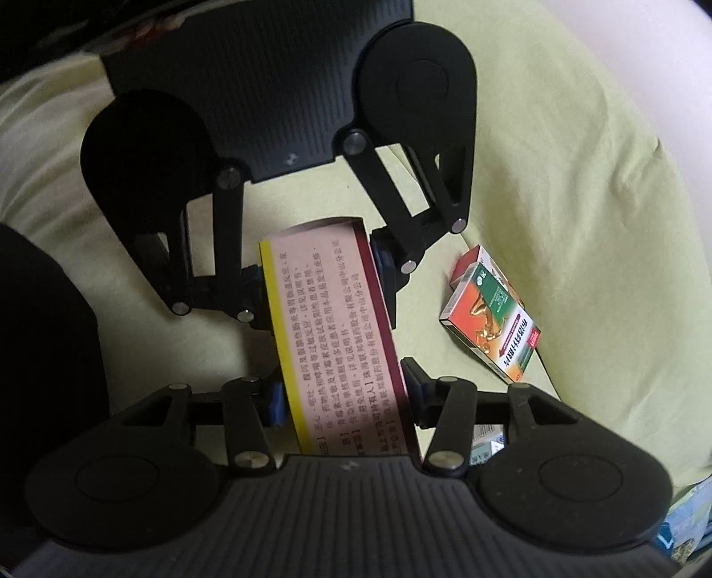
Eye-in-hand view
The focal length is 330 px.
Question: Give me the depth of the smaller box at (492, 314). Round it.
Answer: Around 36 cm

Question: Tell me how far into the scene the point at (356, 222) sits, measured from the camera. Round it.
Answer: Around 12 cm

Question: Can you tell how far the point at (605, 402) is from the camera? Round it.
Answer: Around 49 cm

Question: Work out how far the point at (319, 273) is from the camera's viewpoint. Round it.
Answer: Around 11 cm

Question: Who's closer to the camera, the point at (396, 78) or the point at (474, 35)?
Answer: The point at (396, 78)

Question: Which is further off, the point at (513, 50) or the point at (358, 150)?
Answer: The point at (513, 50)

Question: Any idea how far the smaller box at (492, 314) is from the point at (356, 222)? Round it.
Answer: Around 30 cm

Question: Checking: how far is the point at (358, 150) from the point at (396, 78)? Round it.
Answer: Around 2 cm

